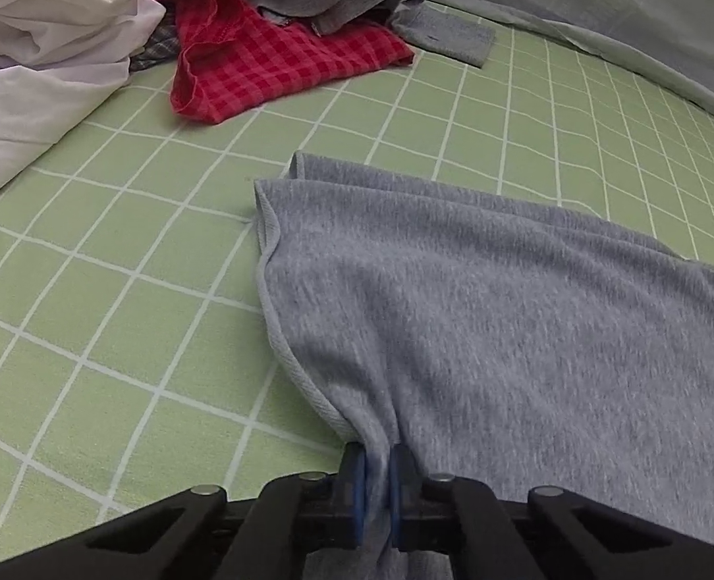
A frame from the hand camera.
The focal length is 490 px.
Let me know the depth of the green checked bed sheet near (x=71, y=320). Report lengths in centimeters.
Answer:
18.4 cm.
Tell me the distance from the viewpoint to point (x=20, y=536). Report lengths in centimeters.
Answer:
12.7 cm.
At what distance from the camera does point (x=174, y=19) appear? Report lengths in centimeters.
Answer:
31.7 cm.
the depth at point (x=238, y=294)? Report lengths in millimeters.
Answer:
203 mm.
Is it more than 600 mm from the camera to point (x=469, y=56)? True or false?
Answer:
False.
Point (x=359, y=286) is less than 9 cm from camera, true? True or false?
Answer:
False.
